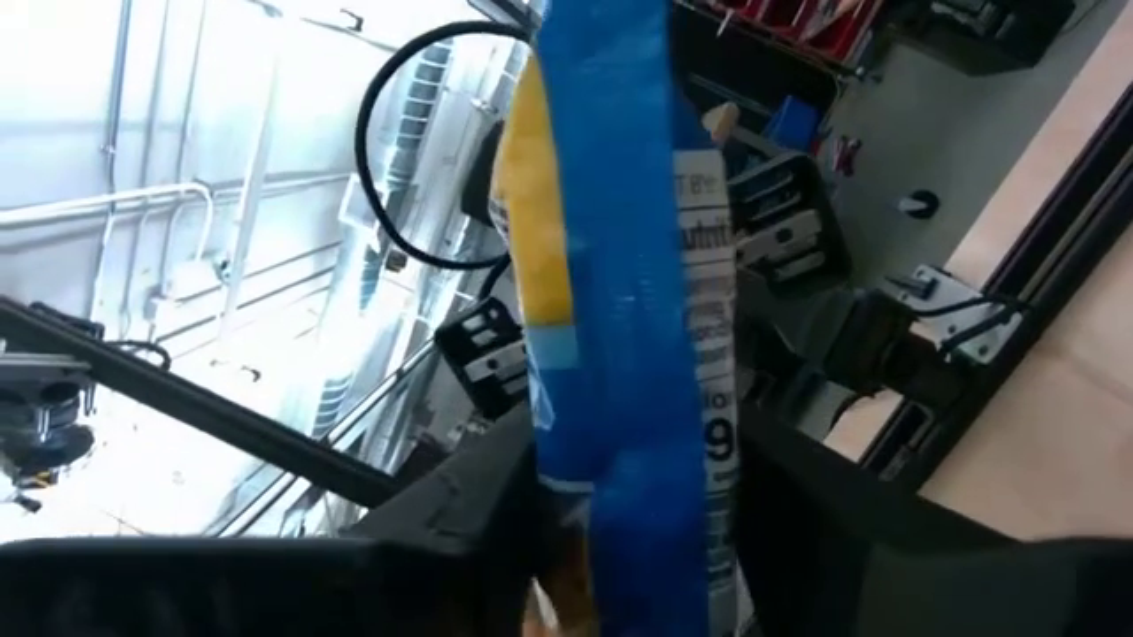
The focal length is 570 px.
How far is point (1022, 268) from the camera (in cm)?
49.5
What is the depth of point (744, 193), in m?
0.229
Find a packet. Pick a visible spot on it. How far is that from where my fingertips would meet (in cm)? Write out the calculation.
Where the fingertips would meet: at (624, 418), depth ≈ 10.9 cm
Packet: at (611, 186), depth ≈ 7.5 cm
Ahead = object depth - fingertip depth = 7.5 - 10.9 = -3.4 cm
Right of the fingertips ≈ -0.5 cm
Down from the fingertips ≈ -3.6 cm
Straight-line distance = √(ahead² + right² + down²) = √((-3.4)² + (-0.5)² + (-3.6)²) = 5.0 cm
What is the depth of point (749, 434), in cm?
8.7
